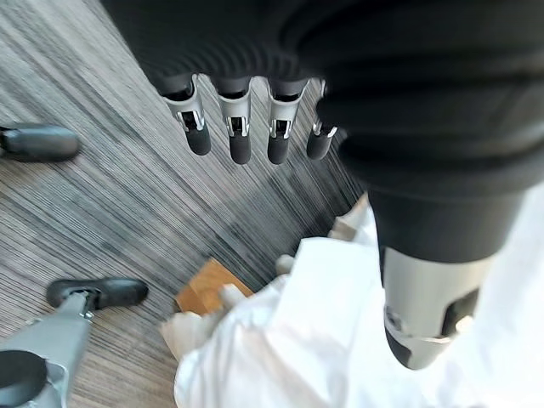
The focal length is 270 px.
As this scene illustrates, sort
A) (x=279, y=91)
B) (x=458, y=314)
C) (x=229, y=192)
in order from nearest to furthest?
(x=458, y=314) < (x=279, y=91) < (x=229, y=192)

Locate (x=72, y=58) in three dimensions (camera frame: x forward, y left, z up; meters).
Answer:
(0.496, 0.384, 0.302)

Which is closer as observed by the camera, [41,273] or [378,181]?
[378,181]

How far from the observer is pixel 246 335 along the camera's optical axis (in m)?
0.34

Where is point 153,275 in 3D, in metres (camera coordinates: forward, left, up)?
(0.633, 0.296, -0.134)

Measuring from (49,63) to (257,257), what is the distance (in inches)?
23.79

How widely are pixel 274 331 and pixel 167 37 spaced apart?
0.31 metres

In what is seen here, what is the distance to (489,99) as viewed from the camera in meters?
0.04

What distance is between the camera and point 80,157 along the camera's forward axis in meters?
0.53

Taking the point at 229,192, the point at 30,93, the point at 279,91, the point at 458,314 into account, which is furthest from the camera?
the point at 229,192

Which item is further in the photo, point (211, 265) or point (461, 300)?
point (211, 265)

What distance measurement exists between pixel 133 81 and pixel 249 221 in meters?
0.41

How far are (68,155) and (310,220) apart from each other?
0.61 metres

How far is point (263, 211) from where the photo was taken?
29.45 inches

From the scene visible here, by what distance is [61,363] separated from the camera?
0.916 ft

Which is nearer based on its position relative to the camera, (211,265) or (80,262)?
(80,262)

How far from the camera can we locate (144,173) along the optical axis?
587 mm

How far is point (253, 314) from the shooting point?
14.08 inches

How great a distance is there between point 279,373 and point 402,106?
31.6 centimetres

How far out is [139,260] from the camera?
0.61 m

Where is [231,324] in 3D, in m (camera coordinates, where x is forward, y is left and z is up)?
(0.374, 0.065, -0.148)

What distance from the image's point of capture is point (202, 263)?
68.8 centimetres

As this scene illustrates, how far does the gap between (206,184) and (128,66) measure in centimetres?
28.0
